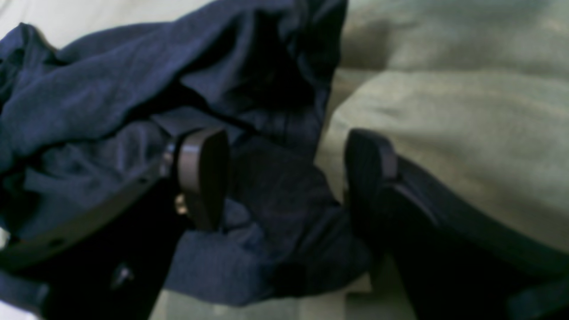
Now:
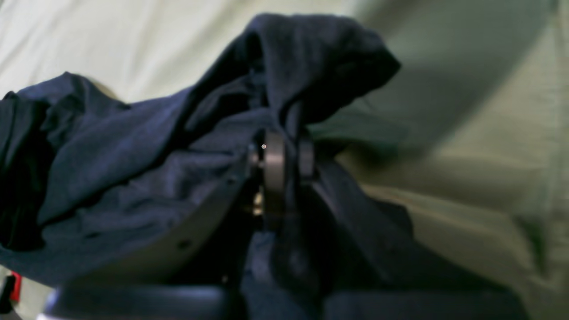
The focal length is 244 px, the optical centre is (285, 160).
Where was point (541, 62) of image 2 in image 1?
out of view
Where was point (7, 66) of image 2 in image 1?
out of view
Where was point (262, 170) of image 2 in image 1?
on the gripper
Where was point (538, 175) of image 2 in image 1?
out of view
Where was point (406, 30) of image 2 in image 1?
out of view
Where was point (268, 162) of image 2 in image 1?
moved
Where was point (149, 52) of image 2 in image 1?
out of view
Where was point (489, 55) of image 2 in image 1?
out of view
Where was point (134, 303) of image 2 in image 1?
on the gripper
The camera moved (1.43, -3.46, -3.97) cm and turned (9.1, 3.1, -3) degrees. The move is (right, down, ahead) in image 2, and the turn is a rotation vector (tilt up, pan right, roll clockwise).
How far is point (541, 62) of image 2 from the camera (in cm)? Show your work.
Same point in image 1: out of view, so can't triangulate
Estimated depth: about 13.5 cm
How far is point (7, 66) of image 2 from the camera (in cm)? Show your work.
Same point in image 1: out of view, so can't triangulate
Estimated depth: about 29.8 cm
